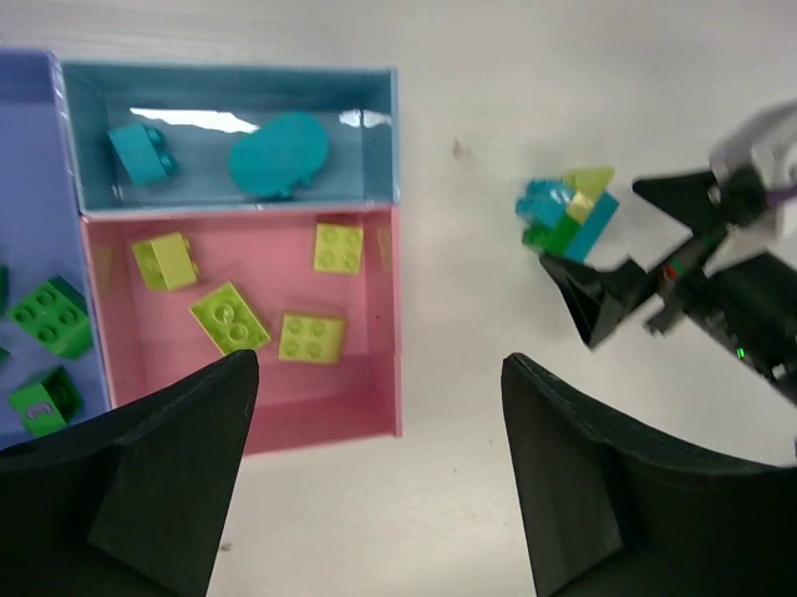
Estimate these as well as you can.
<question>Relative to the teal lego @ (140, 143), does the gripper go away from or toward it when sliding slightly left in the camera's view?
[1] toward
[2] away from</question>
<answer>[1]</answer>
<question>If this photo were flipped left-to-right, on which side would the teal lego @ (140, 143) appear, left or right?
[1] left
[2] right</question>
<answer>[2]</answer>
